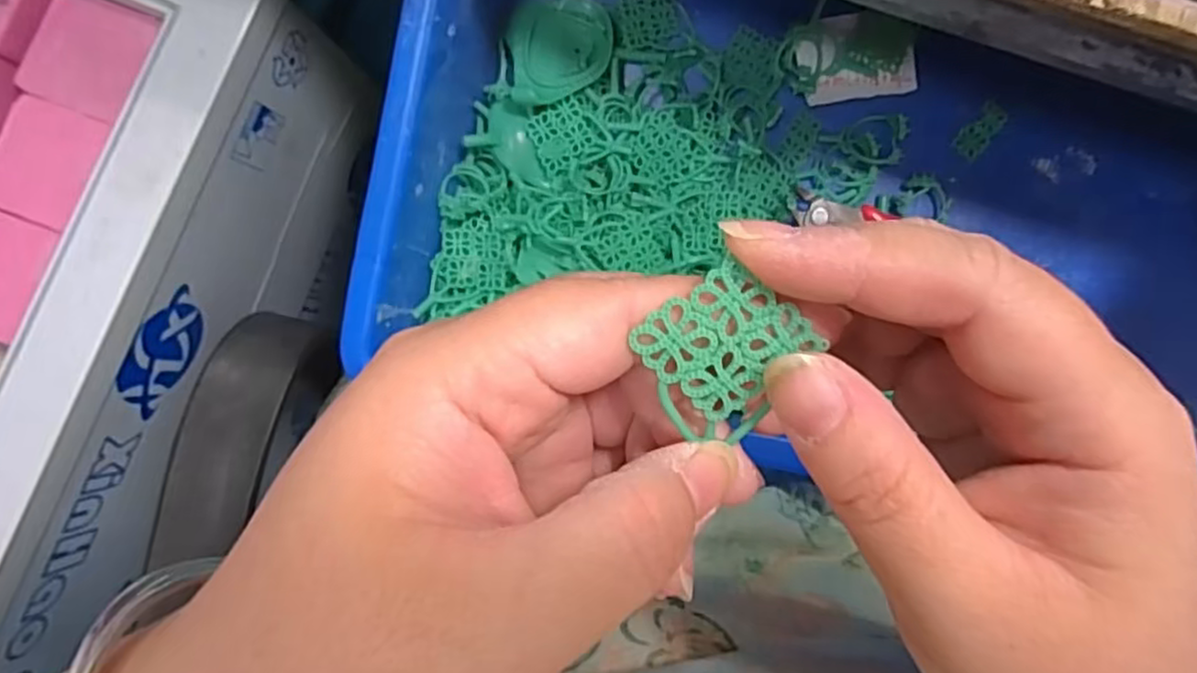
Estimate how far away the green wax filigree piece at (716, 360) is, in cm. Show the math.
Edges: (675, 428), (796, 306)
Actual size ≈ 3.1 cm
Size in pixels = √((796 - 675)² + (428 - 306)²) = 172 px
Focal length ≈ 720 px
Depth = focal length · actual size / size in pixels = 720 · 3.1 / 172 = 13.0 cm
